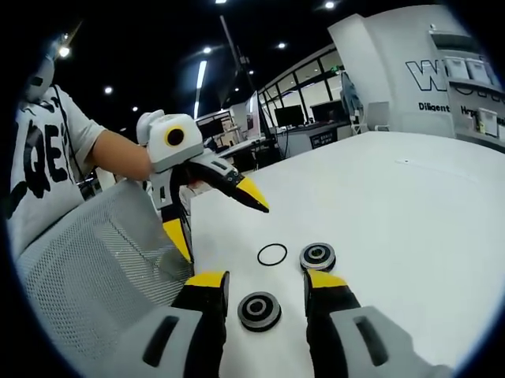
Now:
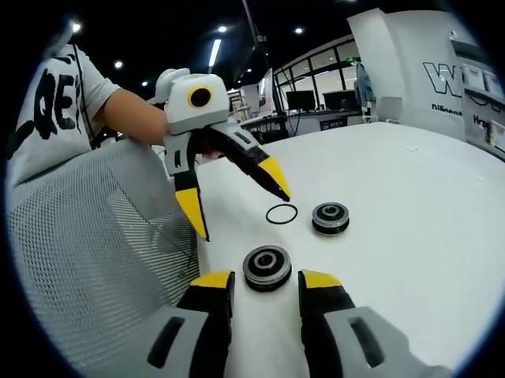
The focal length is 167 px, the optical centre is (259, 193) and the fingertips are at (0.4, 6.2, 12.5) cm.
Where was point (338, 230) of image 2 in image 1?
[325, 270]
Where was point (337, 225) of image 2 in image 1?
[324, 267]
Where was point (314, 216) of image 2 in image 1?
[301, 260]
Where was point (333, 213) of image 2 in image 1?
[319, 255]
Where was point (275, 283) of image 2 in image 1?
[266, 325]
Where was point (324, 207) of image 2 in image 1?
[311, 249]
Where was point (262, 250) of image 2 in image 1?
[253, 297]
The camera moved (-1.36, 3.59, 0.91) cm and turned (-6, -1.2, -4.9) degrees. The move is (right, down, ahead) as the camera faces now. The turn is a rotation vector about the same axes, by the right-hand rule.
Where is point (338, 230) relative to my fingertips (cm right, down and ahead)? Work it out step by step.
Same point in image 1: (325, 270)
Lens distortion: too large to triangulate
Estimated depth ≈ 15.6 cm
Right of the camera ≈ 8.1 cm
Down from the camera ≈ 3.9 cm
Offset = (right, down, depth) - fingertips = (8.1, 3.9, 15.6) - (0.4, 6.2, 12.5) = (7.7, -2.3, 3.1) cm
Would closing now pinch that exact spot? no
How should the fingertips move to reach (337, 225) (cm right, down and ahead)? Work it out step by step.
Same point in image 1: (324, 267)
Lens distortion: too large to triangulate
Estimated depth ≈ 15.4 cm
Right of the camera ≈ 7.8 cm
Down from the camera ≈ 3.3 cm
Offset = (right, down, depth) - fingertips = (7.8, 3.3, 15.4) - (0.4, 6.2, 12.5) = (7.4, -2.9, 2.9) cm
Would closing now pinch that exact spot? no
